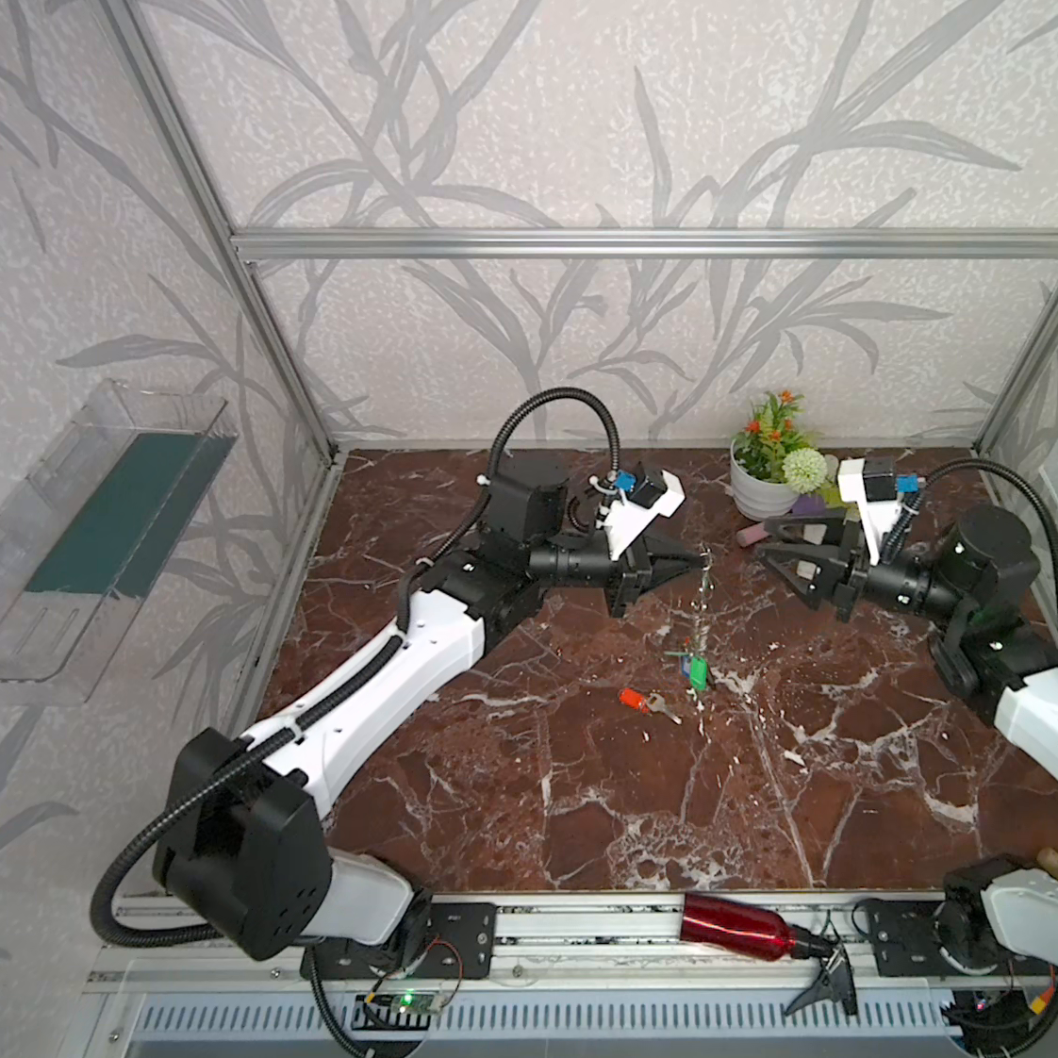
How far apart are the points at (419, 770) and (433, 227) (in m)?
0.731
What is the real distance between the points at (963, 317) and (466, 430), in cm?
85.9
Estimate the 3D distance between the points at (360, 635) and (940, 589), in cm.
77.6
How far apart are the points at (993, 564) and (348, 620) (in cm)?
85.0
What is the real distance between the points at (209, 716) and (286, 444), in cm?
45.0
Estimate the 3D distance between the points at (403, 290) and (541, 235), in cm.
23.7
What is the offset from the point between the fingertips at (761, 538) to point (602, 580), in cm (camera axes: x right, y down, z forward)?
-15.6, 3.9, -1.7
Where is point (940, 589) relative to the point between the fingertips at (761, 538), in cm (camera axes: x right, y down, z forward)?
14.8, 4.3, -6.3
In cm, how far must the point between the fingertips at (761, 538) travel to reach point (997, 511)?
20.7
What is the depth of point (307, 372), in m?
1.151
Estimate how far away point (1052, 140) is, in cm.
88.9
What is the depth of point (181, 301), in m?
0.898
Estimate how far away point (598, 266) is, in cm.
102.4
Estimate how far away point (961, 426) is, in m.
1.271
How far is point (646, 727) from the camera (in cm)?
91.0
